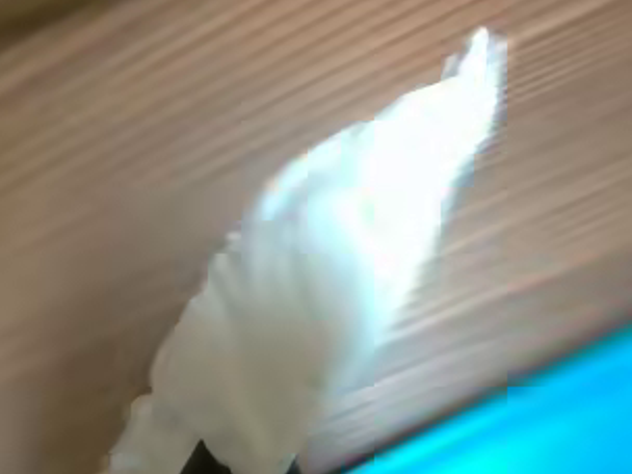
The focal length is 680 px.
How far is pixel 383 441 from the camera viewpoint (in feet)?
0.780

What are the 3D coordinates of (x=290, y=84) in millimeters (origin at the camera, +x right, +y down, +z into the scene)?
(-10, -57, 253)

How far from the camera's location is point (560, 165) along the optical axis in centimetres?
25.6

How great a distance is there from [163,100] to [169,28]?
2.9 cm

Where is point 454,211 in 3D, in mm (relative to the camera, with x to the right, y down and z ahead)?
(49, -9, 251)

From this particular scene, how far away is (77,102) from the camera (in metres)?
0.247

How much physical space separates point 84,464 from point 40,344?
4.5 cm

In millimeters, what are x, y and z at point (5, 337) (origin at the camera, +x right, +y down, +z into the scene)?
(-113, 37, 234)

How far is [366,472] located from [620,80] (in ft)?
0.557

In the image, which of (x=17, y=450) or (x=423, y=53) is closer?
(x=17, y=450)

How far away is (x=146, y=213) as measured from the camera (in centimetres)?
24.3

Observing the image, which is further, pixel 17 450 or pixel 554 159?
pixel 554 159

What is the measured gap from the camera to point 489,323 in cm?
24.6

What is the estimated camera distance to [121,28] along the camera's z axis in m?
0.252

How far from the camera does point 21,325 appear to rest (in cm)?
23.5

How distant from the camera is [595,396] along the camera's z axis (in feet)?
0.791

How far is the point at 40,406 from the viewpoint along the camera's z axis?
232 millimetres

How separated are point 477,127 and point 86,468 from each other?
18.7 centimetres

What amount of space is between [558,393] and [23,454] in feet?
0.612

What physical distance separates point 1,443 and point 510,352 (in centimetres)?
18.3
